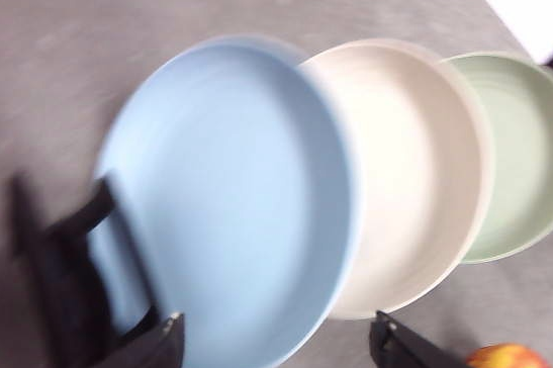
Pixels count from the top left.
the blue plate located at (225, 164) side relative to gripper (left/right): left
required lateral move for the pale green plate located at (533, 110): right
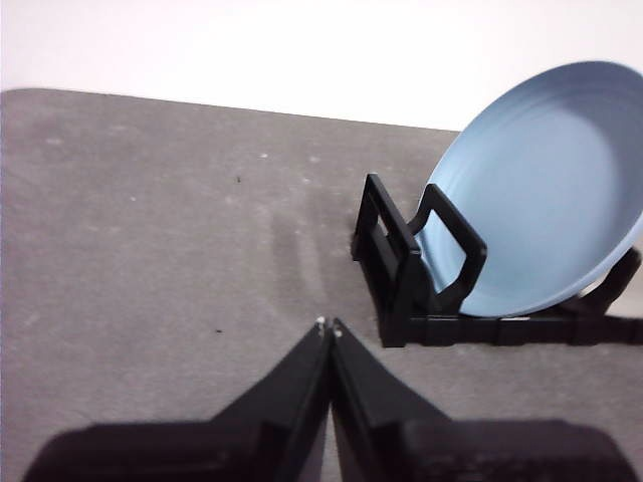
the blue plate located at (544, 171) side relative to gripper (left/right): right
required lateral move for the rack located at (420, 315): right
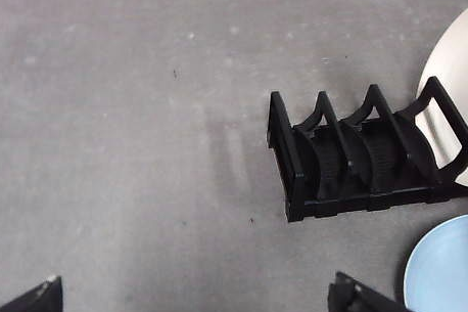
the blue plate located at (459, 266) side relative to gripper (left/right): right
